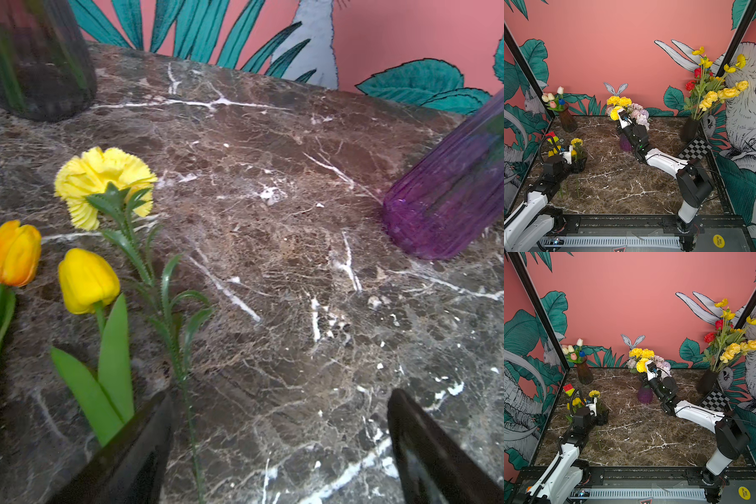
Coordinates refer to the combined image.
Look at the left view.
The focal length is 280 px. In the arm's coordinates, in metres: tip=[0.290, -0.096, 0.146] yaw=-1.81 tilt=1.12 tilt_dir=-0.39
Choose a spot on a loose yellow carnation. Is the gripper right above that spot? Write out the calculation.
Loose yellow carnation: pixel (105, 183)
Where the gripper would land: (225, 435)
Error right in the picture ≈ -0.119 m
Error up in the picture ≈ 0.157 m
Picture right, in the arm's axes = (cos(yaw), sin(yaw)) = (cos(-1.81), sin(-1.81)) = (-0.237, -0.972)
Picture up, in the arm's axes = (-sin(yaw), cos(yaw)) = (0.972, -0.237)
Move = error right × picture right + error up × picture up = -0.119 × (-0.237, -0.972) + 0.157 × (0.972, -0.237) = (0.181, 0.078) m
Goal = tip + move = (0.290, -0.096) + (0.181, 0.078) = (0.471, -0.018) m
Distance to move = √(0.181² + 0.078²) = 0.197 m
Lined up (within 0.02 m)? 0.197 ≥ 0.02, so no
